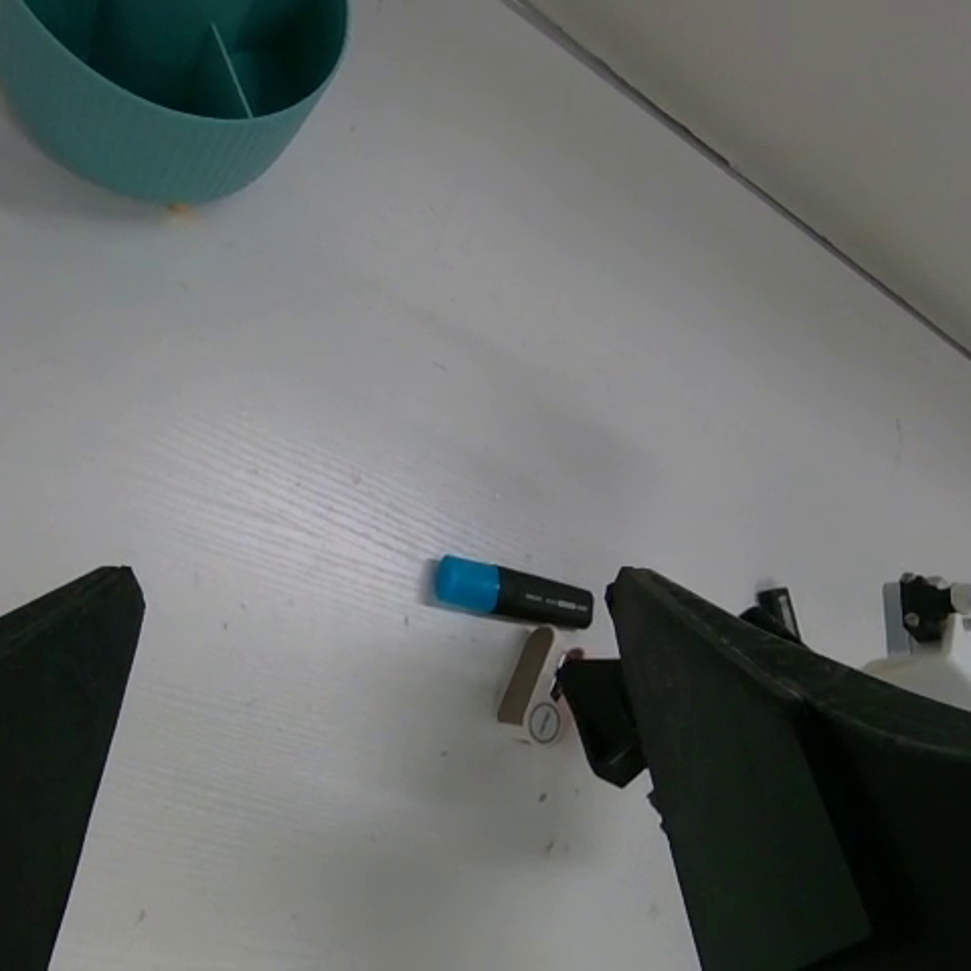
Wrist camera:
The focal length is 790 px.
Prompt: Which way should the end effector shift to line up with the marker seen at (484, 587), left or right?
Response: right

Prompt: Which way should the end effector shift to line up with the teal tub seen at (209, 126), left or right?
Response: left

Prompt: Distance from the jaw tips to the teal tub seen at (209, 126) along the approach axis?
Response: 23.1 centimetres

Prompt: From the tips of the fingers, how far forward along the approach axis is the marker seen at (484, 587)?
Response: 15.1 centimetres

